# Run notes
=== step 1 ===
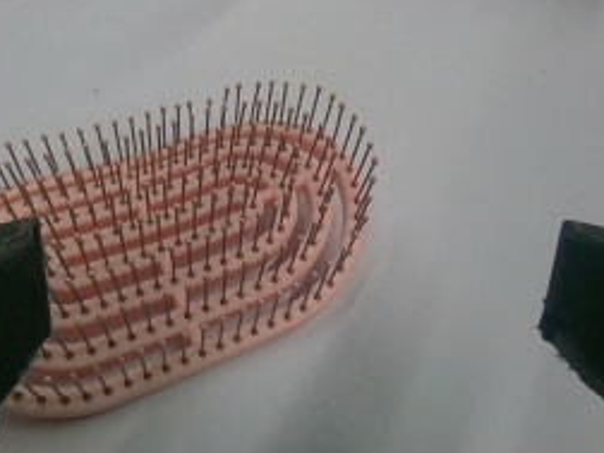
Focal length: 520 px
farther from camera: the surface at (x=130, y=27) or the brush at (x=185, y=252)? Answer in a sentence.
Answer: The surface at (x=130, y=27) is further away.
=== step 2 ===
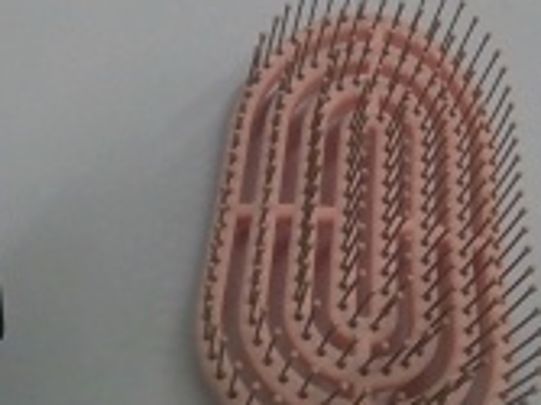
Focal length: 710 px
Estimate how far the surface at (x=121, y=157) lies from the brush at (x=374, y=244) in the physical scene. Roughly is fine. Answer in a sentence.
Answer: My estimate is 71 mm.
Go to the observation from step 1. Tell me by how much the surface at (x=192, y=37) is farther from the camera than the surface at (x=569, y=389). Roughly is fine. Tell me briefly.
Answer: By about 52 mm.
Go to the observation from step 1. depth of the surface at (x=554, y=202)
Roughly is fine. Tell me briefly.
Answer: 192 mm or so.
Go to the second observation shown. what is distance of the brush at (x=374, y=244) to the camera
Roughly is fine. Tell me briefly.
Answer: 168 mm, roughly.
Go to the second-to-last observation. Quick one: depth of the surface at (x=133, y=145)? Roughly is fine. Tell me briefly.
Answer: 171 mm, roughly.
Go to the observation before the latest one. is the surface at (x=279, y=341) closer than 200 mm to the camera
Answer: yes
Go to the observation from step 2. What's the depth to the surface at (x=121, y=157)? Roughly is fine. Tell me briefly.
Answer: Looks like 187 mm.
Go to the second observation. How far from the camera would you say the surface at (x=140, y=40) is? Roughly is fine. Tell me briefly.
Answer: Roughly 208 mm.
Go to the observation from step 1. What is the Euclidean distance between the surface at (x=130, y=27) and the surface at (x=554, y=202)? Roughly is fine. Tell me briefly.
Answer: Looks like 175 mm.
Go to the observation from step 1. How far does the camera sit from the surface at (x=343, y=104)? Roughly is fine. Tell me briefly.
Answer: 200 mm, roughly.
